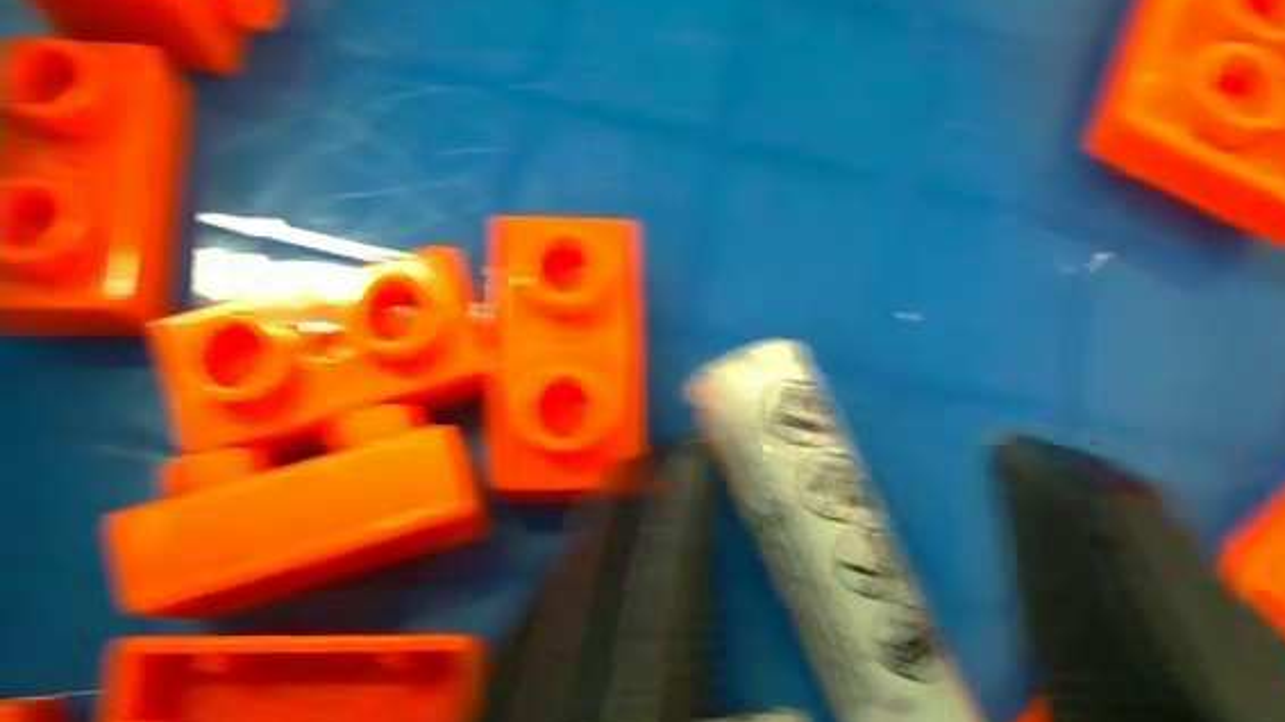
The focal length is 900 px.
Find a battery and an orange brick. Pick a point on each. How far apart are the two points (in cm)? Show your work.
Battery: pixel (904, 709), depth ≈ 10.0 cm
Orange brick: pixel (98, 114), depth ≈ 9.9 cm
Difference in the image plane ≈ 11.2 cm
Depth difference = 10.0 - 9.9 = 0.1 cm
Total distance = √(difference in the image plane² + depth difference²) = √(11.2² + 0.1²) = 11.2 cm
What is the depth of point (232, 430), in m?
0.094
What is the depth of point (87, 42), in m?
0.100
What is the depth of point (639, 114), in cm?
12.1
